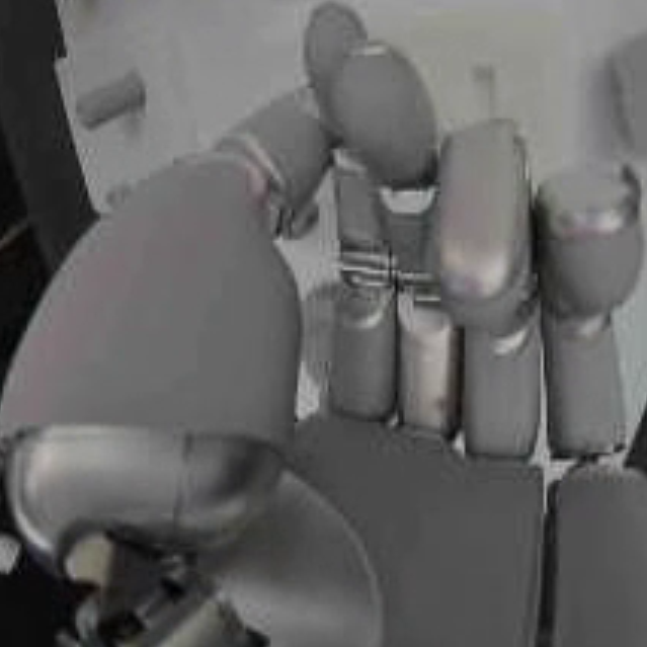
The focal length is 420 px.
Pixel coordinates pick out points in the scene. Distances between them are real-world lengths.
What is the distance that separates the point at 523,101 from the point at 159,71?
0.18 metres

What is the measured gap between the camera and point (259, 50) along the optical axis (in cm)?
16.1

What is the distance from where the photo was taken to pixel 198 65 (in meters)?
0.18

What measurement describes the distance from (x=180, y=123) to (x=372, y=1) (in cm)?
12.6

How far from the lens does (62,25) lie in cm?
24.6

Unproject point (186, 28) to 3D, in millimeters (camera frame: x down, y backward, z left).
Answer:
(-117, -177, 71)

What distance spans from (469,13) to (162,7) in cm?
16.2

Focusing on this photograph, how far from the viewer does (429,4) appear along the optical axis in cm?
11.6

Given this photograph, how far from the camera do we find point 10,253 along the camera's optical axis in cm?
120.5

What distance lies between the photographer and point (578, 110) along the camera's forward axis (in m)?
0.11

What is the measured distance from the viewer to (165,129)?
0.21m

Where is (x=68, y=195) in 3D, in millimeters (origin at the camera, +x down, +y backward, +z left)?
(-98, -391, 282)

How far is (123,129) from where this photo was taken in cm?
23.3

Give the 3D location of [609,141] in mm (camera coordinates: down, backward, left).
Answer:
(-42, -110, -95)

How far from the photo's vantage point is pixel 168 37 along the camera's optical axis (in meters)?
0.18

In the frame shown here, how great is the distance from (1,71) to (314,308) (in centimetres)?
51.0

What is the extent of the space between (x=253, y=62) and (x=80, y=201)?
0.30m
